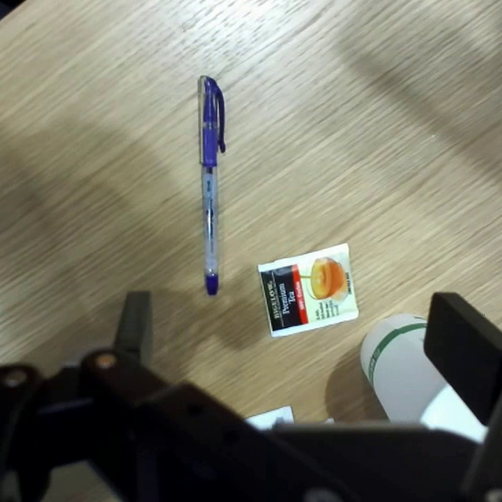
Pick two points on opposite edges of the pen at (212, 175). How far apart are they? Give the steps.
Physical size ≈ 14.0 cm
Opposite edges: (211, 77), (214, 294)
Size in the image = √((214 - 211)² + (294 - 77)²) = 217 px
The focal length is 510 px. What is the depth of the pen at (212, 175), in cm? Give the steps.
Distance from the camera = focal length × physical size / size in the image = 510 × 14.0 / 217 = 32.9 cm
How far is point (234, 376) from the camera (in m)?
0.38
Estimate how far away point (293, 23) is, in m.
0.31
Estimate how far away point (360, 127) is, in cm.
33.4
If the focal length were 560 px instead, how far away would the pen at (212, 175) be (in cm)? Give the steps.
Distance from the camera = focal length × physical size / size in the image = 560 × 14.0 / 217 = 36.1 cm
